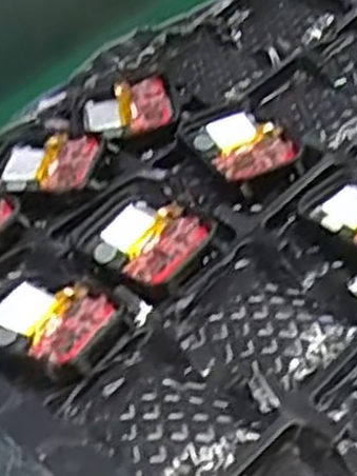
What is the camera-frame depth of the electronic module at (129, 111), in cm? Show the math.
Edge pixels: (81, 119), (171, 100)
Physical span across the line of sight ~ 3.7 cm
Span in the image = sqrt((171 - 81)**2 + (119 - 100)**2) = 92 px
Focal length ~ 840 px
Depth = focal length * physical span / span in the image = 840 * 3.7 / 92 = 33.8 cm
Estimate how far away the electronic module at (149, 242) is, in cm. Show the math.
Edge pixels: (111, 218), (193, 269)
Physical span across the line of sight ~ 3.3 cm
Span in the image = sqrt((193 - 111)**2 + (269 - 218)**2) = 97 px
Depth = focal length * physical span / span in the image = 840 * 3.3 / 97 = 28.6 cm
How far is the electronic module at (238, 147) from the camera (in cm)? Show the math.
Edge pixels: (178, 132), (298, 156)
Physical span across the line of sight ~ 4.6 cm
Span in the image = sqrt((298 - 178)**2 + (156 - 132)**2) = 122 px
Depth = focal length * physical span / span in the image = 840 * 4.6 / 122 = 31.7 cm
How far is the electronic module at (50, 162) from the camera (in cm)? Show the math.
Edge pixels: (4, 164), (96, 163)
Physical span across the line of sight ~ 3.4 cm
Span in the image = sqrt((96 - 4)**2 + (164 - 163)**2) = 92 px
Depth = focal length * physical span / span in the image = 840 * 3.4 / 92 = 31.0 cm
